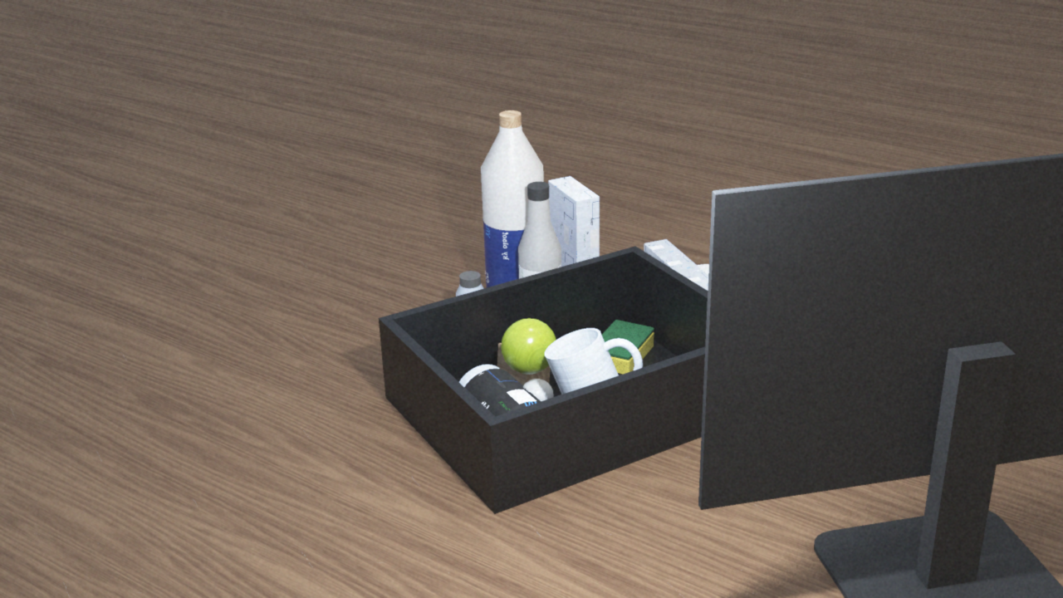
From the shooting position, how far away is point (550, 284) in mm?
1716

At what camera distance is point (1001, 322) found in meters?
1.186

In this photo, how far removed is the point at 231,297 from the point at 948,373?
3.750 ft

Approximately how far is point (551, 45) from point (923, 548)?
209.2cm

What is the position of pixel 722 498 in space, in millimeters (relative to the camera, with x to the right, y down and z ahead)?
(185, 193, 1211)

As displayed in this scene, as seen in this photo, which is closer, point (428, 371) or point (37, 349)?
point (428, 371)

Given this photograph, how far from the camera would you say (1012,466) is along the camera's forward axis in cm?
149.2

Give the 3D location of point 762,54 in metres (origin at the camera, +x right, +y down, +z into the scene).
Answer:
(0.559, -0.591, 3.028)

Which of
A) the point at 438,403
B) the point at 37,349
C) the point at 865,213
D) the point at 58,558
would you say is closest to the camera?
the point at 865,213

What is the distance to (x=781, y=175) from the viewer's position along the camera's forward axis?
7.646 ft

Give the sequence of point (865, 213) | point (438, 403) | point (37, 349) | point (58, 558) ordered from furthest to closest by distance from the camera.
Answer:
point (37, 349) > point (438, 403) > point (58, 558) > point (865, 213)

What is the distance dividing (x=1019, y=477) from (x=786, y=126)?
48.60 inches

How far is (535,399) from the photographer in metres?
1.502

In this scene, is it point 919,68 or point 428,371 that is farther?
point 919,68

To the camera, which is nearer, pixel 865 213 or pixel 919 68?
pixel 865 213

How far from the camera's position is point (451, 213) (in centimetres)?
220.9

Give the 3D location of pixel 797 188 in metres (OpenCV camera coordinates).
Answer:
(0.228, -0.095, 1.075)

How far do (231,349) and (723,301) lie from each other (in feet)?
2.991

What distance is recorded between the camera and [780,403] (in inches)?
46.22

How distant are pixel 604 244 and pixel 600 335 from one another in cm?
58.3

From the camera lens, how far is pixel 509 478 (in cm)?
142.4

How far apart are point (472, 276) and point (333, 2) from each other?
2.054 m

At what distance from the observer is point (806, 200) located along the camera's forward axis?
42.61 inches
